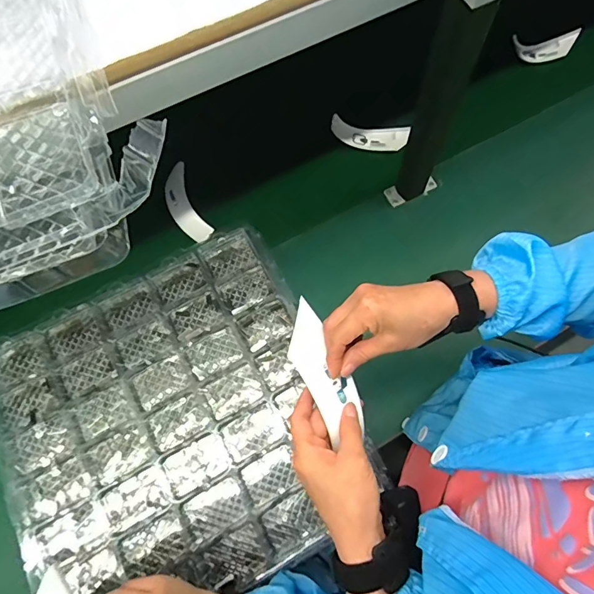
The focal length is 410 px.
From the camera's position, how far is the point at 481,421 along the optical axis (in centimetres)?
32.0

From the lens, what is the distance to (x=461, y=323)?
378 mm

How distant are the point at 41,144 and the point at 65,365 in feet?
1.70

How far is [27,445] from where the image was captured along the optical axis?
692mm

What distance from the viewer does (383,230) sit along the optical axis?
823 millimetres

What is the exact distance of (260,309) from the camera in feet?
2.37

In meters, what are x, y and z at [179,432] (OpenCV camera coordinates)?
(-0.181, 0.211, 0.684)

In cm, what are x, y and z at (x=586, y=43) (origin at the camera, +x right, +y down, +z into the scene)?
(75.2, -65.9, 96.6)

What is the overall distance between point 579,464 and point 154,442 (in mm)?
612

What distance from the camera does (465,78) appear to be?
0.52m

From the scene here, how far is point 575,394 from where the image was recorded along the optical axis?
25.6 centimetres

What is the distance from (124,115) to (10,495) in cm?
57.4

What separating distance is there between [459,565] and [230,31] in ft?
1.42

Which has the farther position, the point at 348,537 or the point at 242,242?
the point at 242,242

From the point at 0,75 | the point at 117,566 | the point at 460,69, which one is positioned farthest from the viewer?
the point at 117,566

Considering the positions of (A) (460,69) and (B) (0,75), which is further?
(A) (460,69)

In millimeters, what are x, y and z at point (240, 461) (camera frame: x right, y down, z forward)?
(-83, 253, 662)

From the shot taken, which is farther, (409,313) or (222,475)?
(222,475)

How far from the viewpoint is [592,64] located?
1021mm

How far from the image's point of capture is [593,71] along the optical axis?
1051mm

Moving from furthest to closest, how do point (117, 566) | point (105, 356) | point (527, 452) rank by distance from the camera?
point (105, 356), point (117, 566), point (527, 452)

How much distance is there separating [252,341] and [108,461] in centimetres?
27.8

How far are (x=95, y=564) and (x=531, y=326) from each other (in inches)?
26.50
